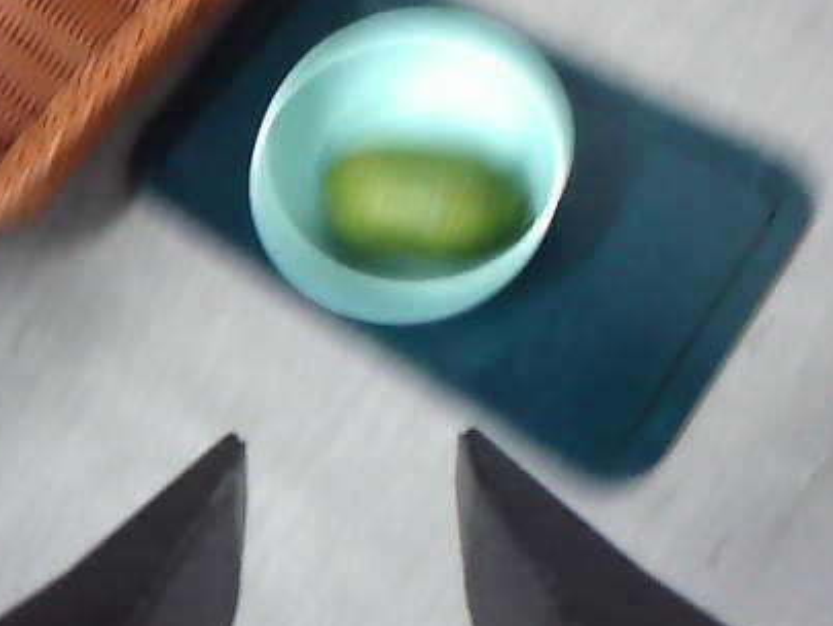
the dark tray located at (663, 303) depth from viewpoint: 37.2cm
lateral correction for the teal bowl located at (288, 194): left
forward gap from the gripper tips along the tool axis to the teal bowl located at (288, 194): 25.0cm
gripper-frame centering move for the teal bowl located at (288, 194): 2.4cm to the left, 4.6cm down
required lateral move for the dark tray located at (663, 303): right
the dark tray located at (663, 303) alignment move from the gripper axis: 12.6cm to the right, 8.6cm down
